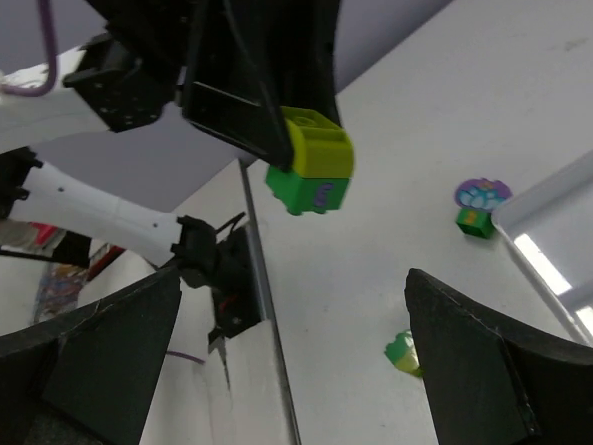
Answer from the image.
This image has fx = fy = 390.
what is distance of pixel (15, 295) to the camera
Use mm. Around 2174 mm.
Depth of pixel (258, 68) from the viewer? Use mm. I'd say 200 mm.
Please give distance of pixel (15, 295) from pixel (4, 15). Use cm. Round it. Somewhere around 206 cm.
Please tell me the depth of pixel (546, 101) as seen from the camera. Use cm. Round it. Estimated at 47 cm.
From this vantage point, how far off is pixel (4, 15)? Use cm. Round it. 60 cm, roughly.
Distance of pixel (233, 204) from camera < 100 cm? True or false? True
